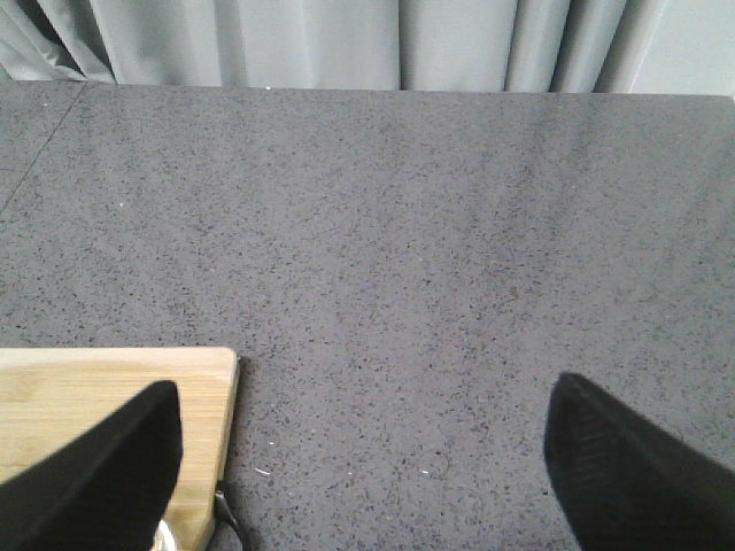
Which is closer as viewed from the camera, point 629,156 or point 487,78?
point 629,156

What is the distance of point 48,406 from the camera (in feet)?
1.03

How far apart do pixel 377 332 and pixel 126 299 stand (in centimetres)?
17.6

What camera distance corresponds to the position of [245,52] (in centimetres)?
59.2

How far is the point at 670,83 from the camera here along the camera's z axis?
0.60 m

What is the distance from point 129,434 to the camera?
93mm

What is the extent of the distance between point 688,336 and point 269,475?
0.29 metres

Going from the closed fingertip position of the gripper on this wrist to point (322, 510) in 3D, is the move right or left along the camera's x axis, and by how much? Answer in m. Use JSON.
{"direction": "left", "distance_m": 0.027}

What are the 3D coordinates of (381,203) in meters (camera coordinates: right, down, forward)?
(0.009, -0.050, 0.474)

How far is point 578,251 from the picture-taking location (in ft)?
1.44

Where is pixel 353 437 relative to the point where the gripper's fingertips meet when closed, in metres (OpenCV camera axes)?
(-0.011, 0.070, 0.210)

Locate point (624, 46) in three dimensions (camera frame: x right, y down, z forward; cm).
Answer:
(26.3, -22.6, 58.9)

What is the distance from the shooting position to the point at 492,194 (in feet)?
1.60

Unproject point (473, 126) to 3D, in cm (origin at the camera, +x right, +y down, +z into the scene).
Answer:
(10.1, -13.5, 55.8)

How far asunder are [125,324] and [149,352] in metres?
0.05

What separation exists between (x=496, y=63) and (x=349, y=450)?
1.422 feet

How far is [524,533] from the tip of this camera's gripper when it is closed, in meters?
0.22

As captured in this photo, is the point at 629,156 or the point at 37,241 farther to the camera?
the point at 629,156

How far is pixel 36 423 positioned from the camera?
1.012 ft

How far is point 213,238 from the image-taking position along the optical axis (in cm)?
43.9

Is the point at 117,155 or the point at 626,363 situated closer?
the point at 626,363

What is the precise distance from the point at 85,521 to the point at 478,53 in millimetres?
578

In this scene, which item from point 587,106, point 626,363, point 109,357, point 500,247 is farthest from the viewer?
point 587,106

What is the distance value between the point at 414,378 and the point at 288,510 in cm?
10.8

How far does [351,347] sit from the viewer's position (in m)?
0.37

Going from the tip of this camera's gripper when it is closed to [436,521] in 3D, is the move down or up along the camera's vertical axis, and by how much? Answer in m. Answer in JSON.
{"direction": "down", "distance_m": 0.104}

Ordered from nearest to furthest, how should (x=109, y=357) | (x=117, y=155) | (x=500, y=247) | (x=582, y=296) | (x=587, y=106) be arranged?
(x=109, y=357) < (x=582, y=296) < (x=500, y=247) < (x=117, y=155) < (x=587, y=106)
